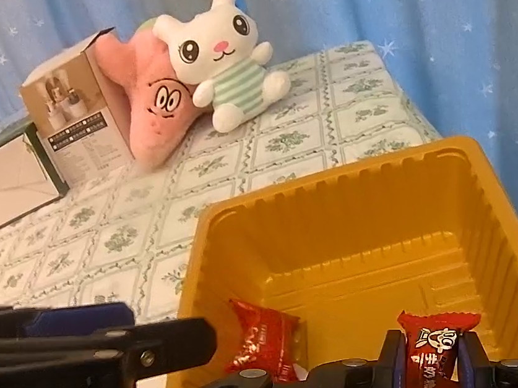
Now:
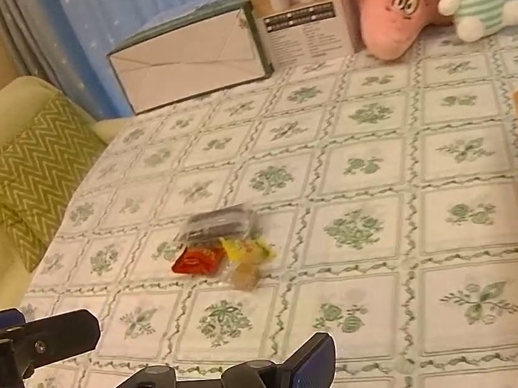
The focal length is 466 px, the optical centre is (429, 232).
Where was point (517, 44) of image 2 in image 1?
[278, 123]
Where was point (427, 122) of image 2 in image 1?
[161, 245]
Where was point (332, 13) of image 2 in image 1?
[103, 123]
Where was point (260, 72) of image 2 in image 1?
[55, 192]
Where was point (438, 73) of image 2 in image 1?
[190, 177]
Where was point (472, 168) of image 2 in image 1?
hidden
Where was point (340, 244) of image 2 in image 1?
out of view
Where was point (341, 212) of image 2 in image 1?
hidden
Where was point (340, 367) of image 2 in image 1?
out of view
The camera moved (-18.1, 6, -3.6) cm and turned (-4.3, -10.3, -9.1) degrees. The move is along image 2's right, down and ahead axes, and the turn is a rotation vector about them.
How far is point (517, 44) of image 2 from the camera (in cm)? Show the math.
In image 1: (278, 123)
Lens distortion: too large to triangulate
Estimated depth ≈ 58.8 cm
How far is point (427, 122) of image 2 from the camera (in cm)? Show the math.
In image 1: (161, 245)
Lens distortion: too large to triangulate
Estimated depth ≈ 48.0 cm
